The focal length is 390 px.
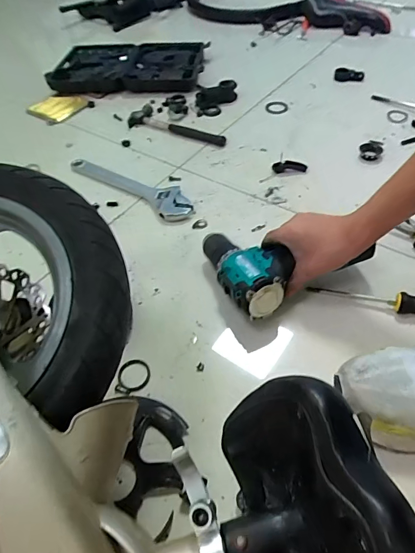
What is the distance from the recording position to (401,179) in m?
0.40

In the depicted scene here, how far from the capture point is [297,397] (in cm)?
21.2

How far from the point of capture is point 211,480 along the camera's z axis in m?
0.40

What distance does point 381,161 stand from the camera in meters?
0.72

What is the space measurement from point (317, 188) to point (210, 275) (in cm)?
27.2

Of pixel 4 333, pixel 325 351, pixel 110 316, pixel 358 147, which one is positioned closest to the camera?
pixel 110 316

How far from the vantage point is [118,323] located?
0.30 m

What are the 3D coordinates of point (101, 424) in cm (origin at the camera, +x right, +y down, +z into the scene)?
(-6.8, 9.5, 25.0)

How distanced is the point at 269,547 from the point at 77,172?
2.292ft

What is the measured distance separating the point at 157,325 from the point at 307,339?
19.7cm

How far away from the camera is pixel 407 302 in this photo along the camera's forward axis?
0.49m

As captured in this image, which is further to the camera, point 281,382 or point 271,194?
point 271,194

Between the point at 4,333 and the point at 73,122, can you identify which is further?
the point at 73,122

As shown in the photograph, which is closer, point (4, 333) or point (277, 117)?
point (4, 333)

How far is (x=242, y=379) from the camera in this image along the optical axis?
0.47 meters

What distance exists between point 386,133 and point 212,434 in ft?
2.22

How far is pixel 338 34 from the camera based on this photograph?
1.12 m

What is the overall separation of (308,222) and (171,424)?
0.924ft

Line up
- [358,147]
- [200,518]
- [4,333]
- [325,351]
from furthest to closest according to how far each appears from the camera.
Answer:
[358,147]
[325,351]
[4,333]
[200,518]

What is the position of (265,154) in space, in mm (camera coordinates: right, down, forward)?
(113, -238, 760)

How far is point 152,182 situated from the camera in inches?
28.05

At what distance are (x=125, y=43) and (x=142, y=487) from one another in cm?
111.6

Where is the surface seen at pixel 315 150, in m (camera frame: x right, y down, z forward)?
(0.208, -0.243, 0.752)
